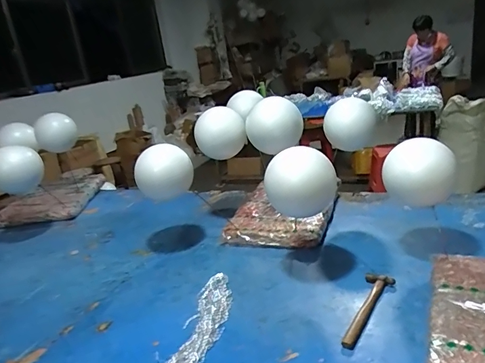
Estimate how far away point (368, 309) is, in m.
0.927
